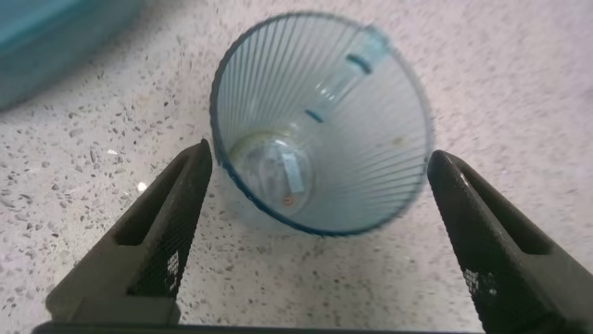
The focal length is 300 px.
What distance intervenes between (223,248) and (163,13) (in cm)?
16.9

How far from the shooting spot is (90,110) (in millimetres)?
183

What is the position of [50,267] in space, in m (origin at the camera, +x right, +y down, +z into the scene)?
(-0.131, 0.052, 0.160)

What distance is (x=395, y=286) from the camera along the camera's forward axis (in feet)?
0.706

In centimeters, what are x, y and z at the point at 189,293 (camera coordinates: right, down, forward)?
(-6.2, 7.3, 17.7)

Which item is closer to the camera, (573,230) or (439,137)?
(439,137)

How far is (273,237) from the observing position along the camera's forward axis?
19.8 cm

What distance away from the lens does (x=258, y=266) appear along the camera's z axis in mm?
191

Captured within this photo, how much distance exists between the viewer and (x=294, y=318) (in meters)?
0.190

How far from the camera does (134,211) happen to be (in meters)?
0.085

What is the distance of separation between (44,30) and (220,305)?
159 millimetres

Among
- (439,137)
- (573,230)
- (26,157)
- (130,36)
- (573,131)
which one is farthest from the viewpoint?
(573,131)

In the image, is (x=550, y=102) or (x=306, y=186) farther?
(x=550, y=102)

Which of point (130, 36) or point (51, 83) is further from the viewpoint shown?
point (130, 36)

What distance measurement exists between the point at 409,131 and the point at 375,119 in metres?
0.020

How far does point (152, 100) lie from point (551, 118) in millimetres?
375

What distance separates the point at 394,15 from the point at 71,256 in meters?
0.308

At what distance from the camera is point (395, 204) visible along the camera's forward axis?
0.380ft

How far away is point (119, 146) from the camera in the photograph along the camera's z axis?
0.184 m

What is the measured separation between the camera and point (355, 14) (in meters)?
0.263

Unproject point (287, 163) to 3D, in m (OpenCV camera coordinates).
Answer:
(-0.005, -0.005, 0.213)

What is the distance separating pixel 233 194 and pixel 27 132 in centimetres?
12.3

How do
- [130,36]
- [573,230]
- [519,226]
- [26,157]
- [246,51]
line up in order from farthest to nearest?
1. [573,230]
2. [130,36]
3. [26,157]
4. [246,51]
5. [519,226]
